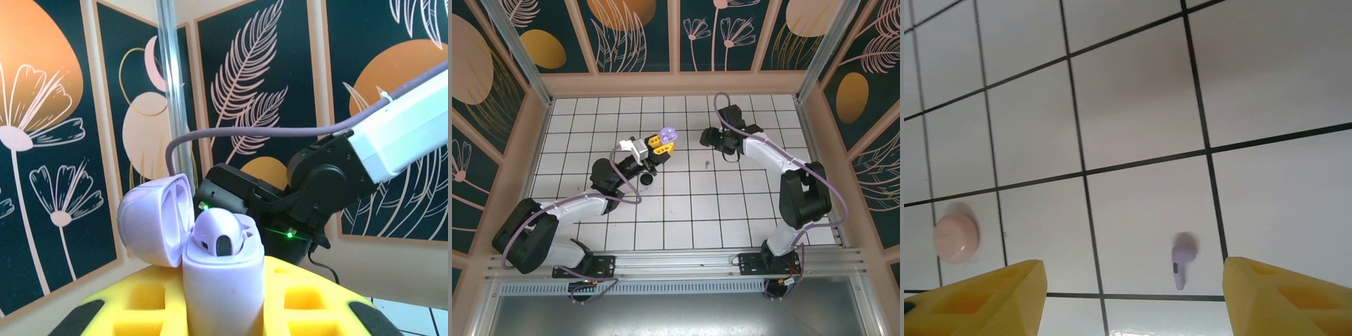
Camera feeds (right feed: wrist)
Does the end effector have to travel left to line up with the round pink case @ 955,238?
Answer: yes
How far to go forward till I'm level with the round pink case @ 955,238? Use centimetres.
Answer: 13.8
